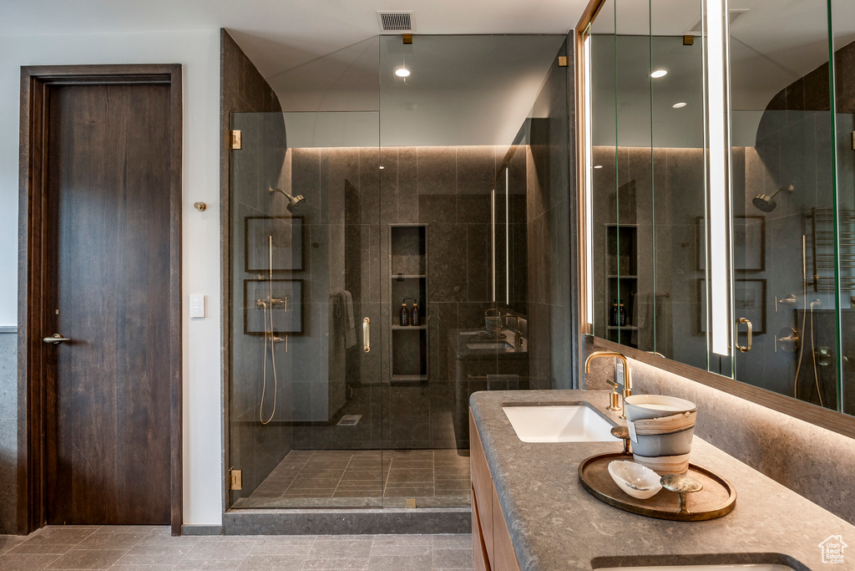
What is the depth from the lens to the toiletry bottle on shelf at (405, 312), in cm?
235.9
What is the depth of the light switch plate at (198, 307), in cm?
229.1
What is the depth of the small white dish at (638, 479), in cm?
91.7
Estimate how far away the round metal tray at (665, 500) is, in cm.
88.2
